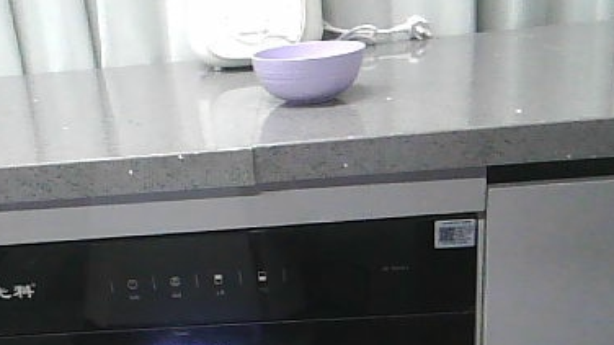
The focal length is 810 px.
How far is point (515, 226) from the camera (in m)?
0.820
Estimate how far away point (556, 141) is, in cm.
77.6
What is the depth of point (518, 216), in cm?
81.5
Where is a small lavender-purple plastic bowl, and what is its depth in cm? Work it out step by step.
Pixel: (306, 72)
Opposite edges: (255, 72), (358, 72)
Span in the image = 358 - 255 = 103 px
Real span ~ 11.8 cm
Distance from the camera = focal length * real span / span in the image = 810 * 11.8 / 103 = 92.8 cm
